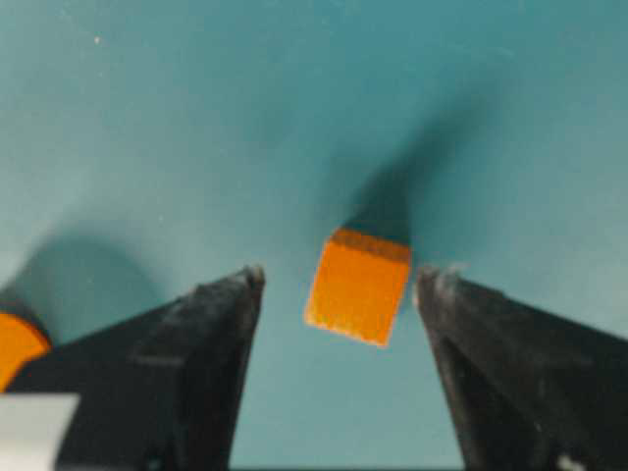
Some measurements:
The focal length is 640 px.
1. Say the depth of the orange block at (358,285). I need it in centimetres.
Roughly 15.4 cm.
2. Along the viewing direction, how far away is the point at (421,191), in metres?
Roughly 0.171 m.
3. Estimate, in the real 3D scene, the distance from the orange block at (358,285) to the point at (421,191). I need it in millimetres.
Roughly 34 mm.
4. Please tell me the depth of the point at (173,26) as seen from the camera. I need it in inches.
Roughly 6.8 in.
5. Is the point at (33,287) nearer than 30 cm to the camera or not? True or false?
True.
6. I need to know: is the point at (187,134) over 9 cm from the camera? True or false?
True.
